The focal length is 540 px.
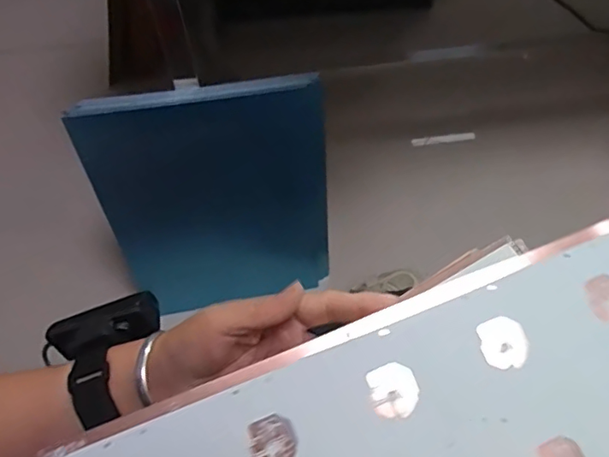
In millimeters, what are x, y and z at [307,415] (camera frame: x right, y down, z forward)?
(2, 101, 296)

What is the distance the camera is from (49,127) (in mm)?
1225

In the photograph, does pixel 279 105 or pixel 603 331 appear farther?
pixel 279 105

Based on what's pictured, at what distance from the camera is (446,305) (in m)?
0.308

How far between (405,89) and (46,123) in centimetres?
78.3

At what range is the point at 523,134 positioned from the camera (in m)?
1.144

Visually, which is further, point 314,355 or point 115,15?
point 115,15

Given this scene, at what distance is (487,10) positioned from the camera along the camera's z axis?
139.1 centimetres

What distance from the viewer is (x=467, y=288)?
31.2 centimetres

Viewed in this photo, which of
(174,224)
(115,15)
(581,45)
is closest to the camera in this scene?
(174,224)

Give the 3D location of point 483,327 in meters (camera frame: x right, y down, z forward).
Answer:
(0.102, 0.056, 0.303)

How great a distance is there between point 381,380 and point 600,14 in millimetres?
1516

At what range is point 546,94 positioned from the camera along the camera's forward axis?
47.22 inches

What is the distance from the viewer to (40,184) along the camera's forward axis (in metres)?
1.303

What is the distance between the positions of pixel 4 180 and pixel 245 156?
31.04 inches

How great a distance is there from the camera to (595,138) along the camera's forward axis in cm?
117.6

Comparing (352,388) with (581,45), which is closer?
(352,388)

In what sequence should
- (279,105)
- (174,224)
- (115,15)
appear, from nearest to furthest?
(279,105) < (174,224) < (115,15)

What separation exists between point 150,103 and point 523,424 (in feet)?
1.792

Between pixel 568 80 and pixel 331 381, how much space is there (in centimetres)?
119.3

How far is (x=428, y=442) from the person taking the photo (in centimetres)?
28.8

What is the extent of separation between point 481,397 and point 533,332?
0.049 meters

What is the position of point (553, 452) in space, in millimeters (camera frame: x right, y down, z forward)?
(132, 118, 281)
